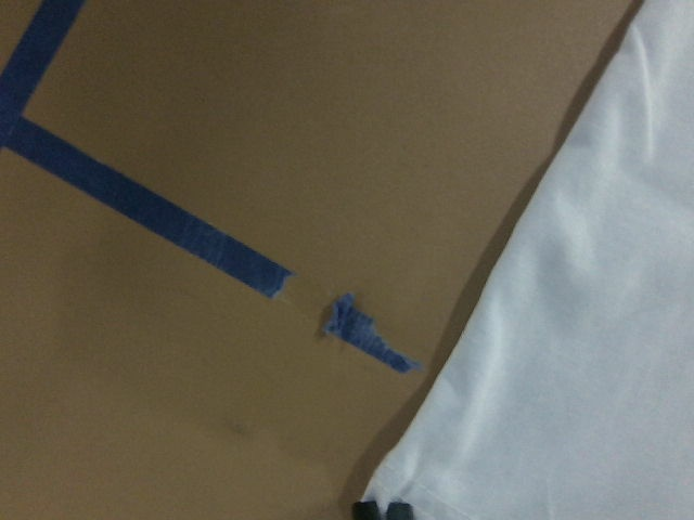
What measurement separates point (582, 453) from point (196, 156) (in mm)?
164

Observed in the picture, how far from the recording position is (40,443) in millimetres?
158

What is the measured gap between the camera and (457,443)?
170 millimetres

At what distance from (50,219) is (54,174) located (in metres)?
0.014

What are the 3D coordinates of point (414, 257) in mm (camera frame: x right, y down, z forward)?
(22, -2, 164)

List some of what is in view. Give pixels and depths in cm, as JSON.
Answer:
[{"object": "bunched corner cloth", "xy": [575, 358], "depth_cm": 17.3}]

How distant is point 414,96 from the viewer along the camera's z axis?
161mm

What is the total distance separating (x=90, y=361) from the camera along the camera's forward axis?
0.158 meters

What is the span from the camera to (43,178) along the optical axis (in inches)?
6.01

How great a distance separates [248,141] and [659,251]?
14.2 cm

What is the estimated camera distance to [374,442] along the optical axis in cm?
16.7

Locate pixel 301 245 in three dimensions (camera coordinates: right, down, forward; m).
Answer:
(-0.015, -0.006, 0.161)

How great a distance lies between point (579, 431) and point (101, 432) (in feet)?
0.524

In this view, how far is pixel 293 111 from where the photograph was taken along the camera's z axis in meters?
0.158

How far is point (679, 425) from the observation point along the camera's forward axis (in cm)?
17.9
